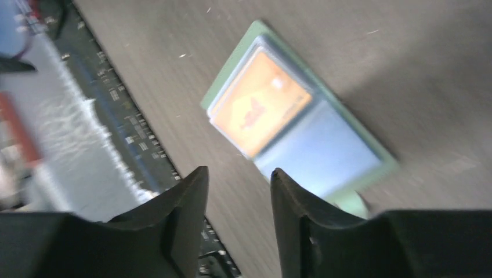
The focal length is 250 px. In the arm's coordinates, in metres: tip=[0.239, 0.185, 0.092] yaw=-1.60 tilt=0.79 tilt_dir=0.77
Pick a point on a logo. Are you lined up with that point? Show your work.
Logo: at (259, 109)
Spot straight below the gripper: (297, 135)
Offset right in the image: about -0.034 m
Offset up in the image: about 0.019 m
Image right, in the arm's axes = (cos(yaw), sin(yaw)) = (cos(-1.60), sin(-1.60)) = (-0.029, -1.000)
Image up, in the arm's axes = (-sin(yaw), cos(yaw)) = (1.000, -0.029)
Move = offset right * image right + offset up * image up = -0.034 * (-0.029, -1.000) + 0.019 * (1.000, -0.029) = (0.020, 0.033) m
New position = tip + move = (0.239, 0.185) + (0.020, 0.033) = (0.259, 0.218) m
Distance to move = sqrt(0.020^2 + 0.033^2) = 0.039 m
Lined up (within 0.02 m)? 0.039 >= 0.02, so no
